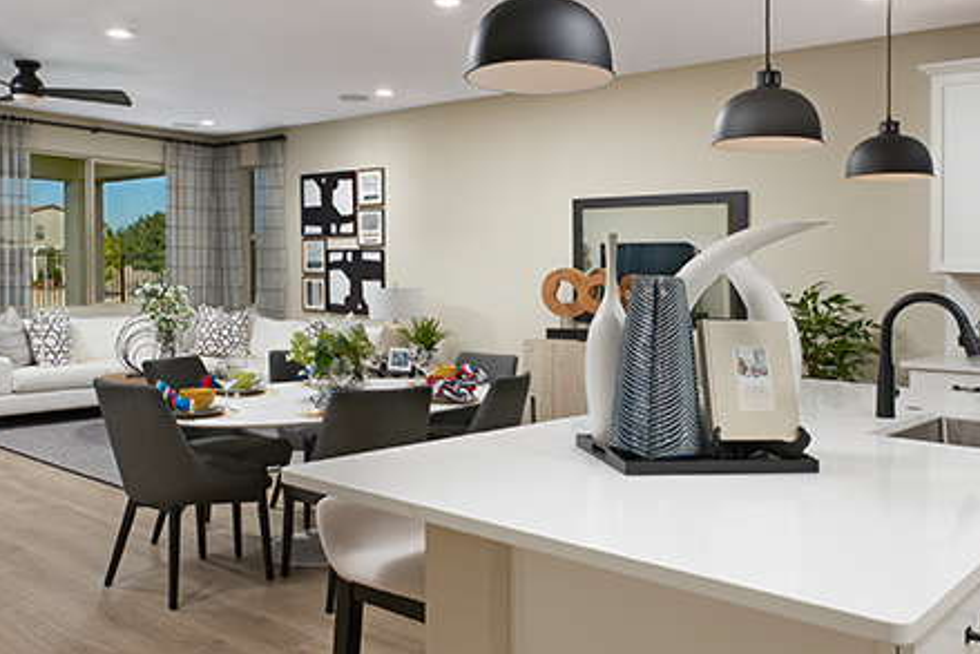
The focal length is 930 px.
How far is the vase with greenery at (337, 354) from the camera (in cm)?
431.6
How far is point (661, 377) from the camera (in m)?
1.911
